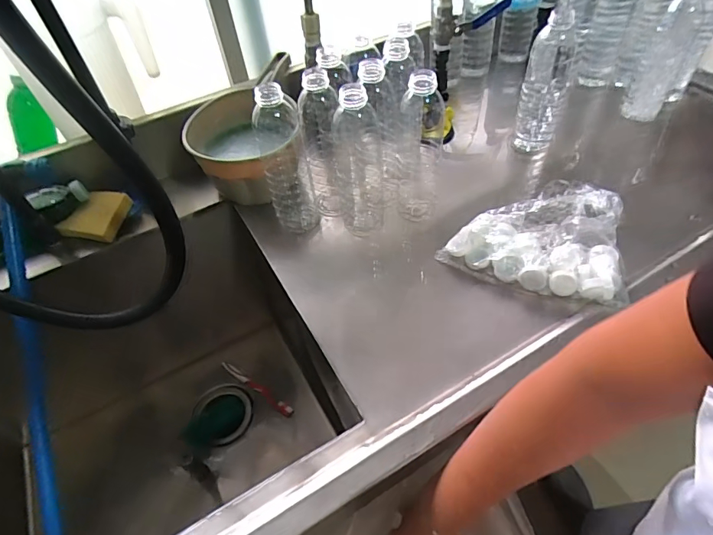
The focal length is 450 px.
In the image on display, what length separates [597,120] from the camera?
2.833 ft

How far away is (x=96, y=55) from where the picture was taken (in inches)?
26.68

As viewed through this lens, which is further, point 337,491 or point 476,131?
point 476,131

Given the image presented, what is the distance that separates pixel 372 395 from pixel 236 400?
1.592 feet

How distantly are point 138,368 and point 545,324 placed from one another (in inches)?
31.21

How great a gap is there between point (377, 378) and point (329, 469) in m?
0.107

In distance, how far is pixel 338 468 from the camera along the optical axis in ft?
1.432

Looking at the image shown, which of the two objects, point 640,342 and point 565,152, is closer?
point 640,342

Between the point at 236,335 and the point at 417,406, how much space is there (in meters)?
0.589

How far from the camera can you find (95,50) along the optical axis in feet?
2.199

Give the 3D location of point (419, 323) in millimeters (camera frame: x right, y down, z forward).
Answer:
(77, 69, 547)

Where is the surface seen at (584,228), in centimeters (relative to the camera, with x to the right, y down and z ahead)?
(29.8, -5.1, 58.4)

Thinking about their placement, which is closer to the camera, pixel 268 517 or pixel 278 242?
pixel 268 517

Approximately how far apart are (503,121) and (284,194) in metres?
0.668

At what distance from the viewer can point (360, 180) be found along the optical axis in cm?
68.2

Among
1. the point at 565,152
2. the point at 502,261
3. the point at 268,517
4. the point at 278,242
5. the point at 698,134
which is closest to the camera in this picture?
the point at 268,517

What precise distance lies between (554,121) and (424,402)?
1.627 ft

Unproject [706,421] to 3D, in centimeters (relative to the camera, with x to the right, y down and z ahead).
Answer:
(20.2, 8.9, 25.9)

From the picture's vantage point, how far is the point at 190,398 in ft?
2.906

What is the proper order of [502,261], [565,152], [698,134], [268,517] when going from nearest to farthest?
[268,517], [502,261], [698,134], [565,152]

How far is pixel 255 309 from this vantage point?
95.6 centimetres

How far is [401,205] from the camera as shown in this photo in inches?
26.19

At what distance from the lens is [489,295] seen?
1.863 feet
